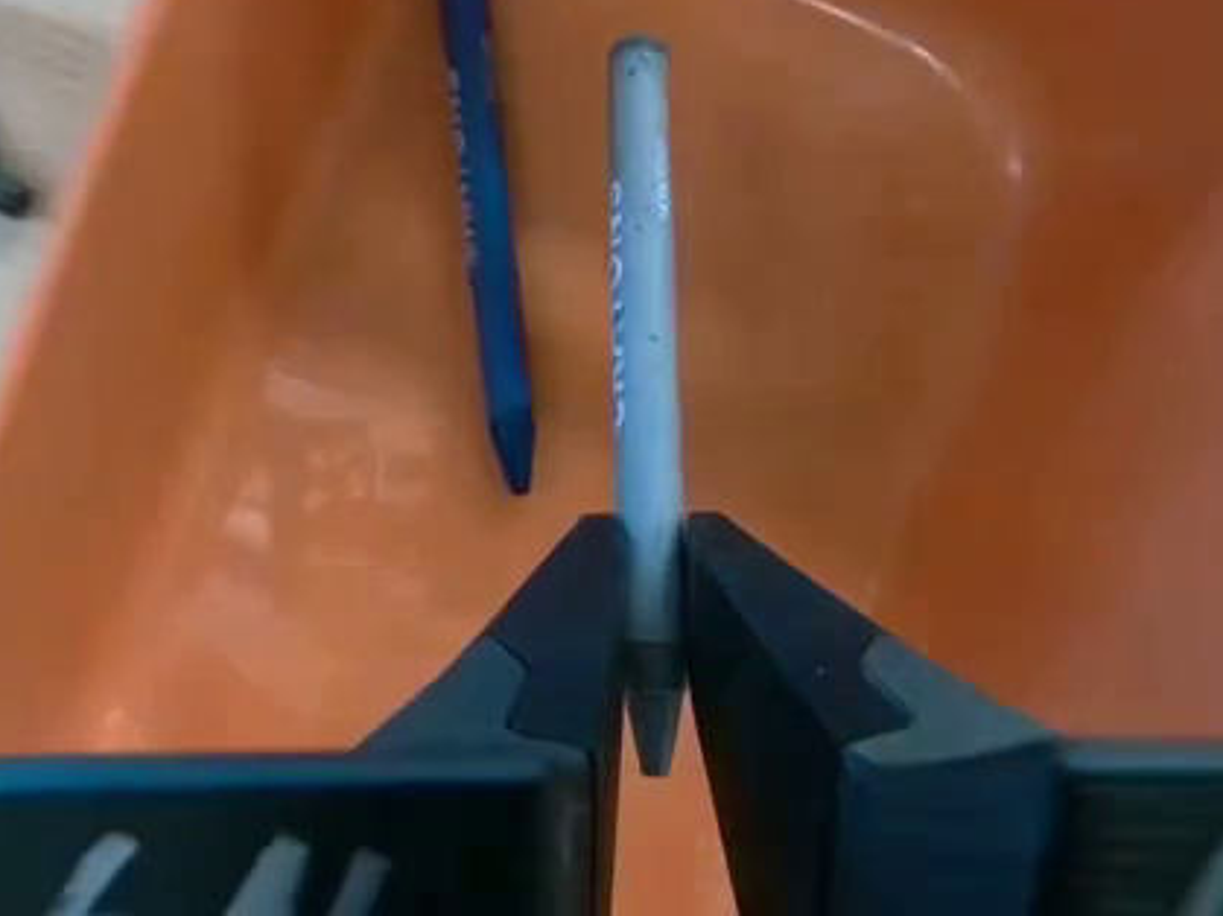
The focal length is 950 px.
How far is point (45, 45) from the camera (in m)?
0.160
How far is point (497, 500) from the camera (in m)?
0.167
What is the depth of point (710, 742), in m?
0.089
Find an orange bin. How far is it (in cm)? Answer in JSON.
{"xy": [1139, 246], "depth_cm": 14.6}
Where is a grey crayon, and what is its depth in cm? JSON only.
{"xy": [637, 304], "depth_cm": 10.5}
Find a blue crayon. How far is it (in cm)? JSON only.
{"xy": [483, 217], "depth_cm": 15.8}
